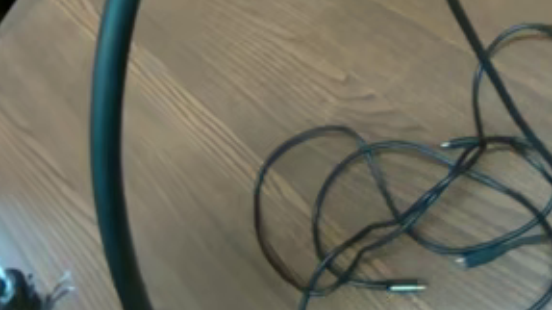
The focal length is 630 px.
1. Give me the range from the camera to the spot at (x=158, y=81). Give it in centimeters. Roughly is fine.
about 73 centimeters
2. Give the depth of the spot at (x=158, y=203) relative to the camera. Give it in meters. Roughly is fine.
about 0.66 meters
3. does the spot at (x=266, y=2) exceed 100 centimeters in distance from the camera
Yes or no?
no
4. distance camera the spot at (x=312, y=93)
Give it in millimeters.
about 648 millimeters
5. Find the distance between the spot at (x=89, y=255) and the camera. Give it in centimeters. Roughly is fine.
about 67 centimeters
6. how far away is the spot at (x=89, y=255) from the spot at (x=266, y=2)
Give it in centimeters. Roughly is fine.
about 34 centimeters
